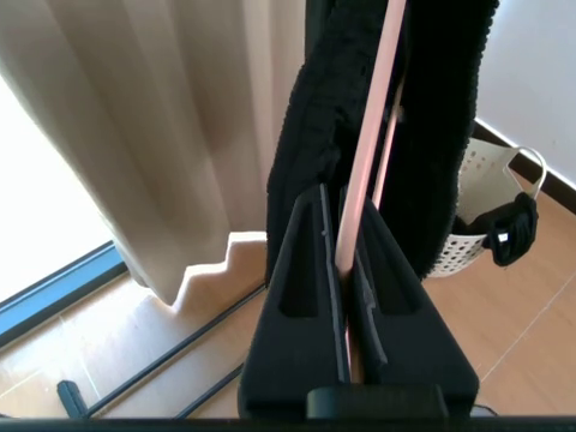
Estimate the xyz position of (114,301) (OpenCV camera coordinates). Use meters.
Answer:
(-0.545, 0.271, 1.252)

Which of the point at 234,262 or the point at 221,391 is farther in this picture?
the point at 234,262

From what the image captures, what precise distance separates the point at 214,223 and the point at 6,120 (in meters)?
0.54

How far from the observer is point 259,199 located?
117.9cm

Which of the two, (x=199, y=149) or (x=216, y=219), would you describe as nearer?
(x=199, y=149)

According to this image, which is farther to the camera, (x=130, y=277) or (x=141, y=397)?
(x=130, y=277)

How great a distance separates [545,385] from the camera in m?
1.08

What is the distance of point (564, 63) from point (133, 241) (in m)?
1.40

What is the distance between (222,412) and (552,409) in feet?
3.00

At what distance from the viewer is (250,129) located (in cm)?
93.2

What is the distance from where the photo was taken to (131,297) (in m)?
1.26

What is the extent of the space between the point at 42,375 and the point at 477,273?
4.484 ft

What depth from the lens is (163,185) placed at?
3.073 ft

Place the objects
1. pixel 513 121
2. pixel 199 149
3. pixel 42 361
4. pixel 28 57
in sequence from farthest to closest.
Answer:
pixel 513 121, pixel 42 361, pixel 199 149, pixel 28 57

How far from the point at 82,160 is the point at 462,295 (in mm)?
1133

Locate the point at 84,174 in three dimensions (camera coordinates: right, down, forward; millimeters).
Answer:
(-367, -75, 721)

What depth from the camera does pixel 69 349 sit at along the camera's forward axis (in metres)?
1.17

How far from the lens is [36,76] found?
586 mm

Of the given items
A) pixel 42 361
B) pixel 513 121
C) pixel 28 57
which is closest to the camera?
pixel 28 57

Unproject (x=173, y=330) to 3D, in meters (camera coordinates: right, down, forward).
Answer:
(-0.345, 0.347, 1.194)

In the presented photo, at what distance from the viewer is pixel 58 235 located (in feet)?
3.85

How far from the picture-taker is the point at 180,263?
1208 mm

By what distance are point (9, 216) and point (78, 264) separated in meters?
0.29
